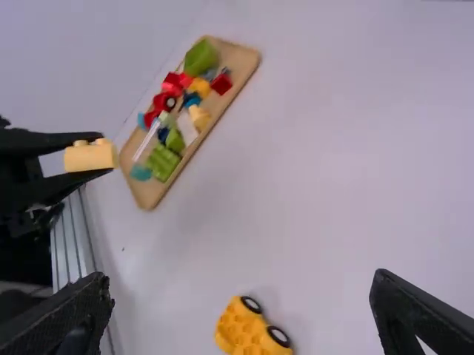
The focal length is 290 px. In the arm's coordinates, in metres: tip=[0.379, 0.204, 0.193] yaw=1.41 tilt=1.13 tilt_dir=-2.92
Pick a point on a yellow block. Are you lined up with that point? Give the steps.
Yellow block: at (84, 157)
Where the gripper would land if lowered vertically: (405, 327)
Gap right in the picture ≈ -0.129 m
Gap up in the picture ≈ 0.102 m
Picture right, in the arm's axes = (cos(yaw), sin(yaw)) = (cos(1.41), sin(1.41)) = (0.160, 0.987)
Picture up, in the arm's axes = (-sin(yaw), cos(yaw)) = (-0.987, 0.160)
Move = gap right · picture right + gap up · picture up = -0.129 · (0.160, 0.987) + 0.102 · (-0.987, 0.160) = (-0.121, -0.111) m
Goal = tip + move = (0.379, 0.204) + (-0.121, -0.111) = (0.258, 0.093) m
Length of the move = √((-0.121)² + (-0.111)²) = 0.164 m
Lined up (within 0.02 m)? 0.164 ≥ 0.02, so no
